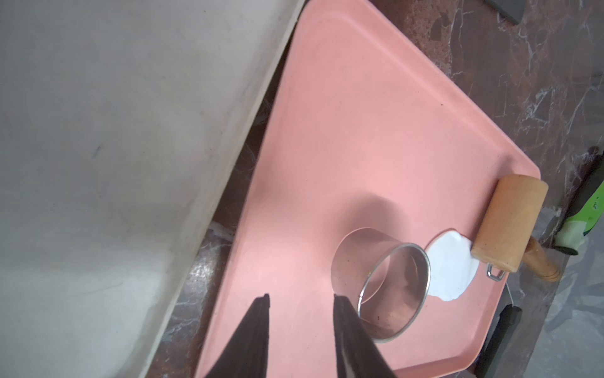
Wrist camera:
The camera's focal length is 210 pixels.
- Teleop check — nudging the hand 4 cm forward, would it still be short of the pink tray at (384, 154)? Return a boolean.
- true
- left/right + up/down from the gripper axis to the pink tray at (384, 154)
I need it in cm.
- The alignment correction needed for the pink tray at (384, 154) in the end effector's frame is 6.6 cm right and 3.6 cm up.
